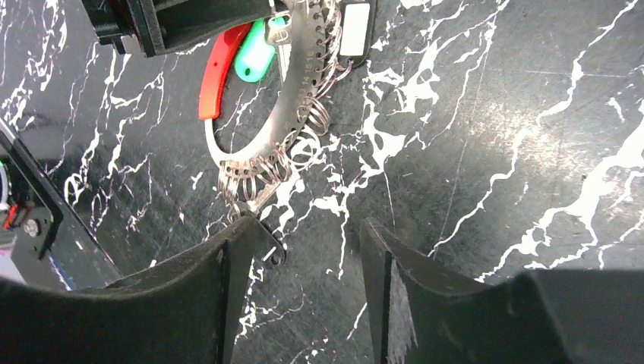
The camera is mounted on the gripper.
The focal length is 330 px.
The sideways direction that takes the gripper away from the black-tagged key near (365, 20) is left.
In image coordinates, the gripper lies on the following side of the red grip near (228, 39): right.
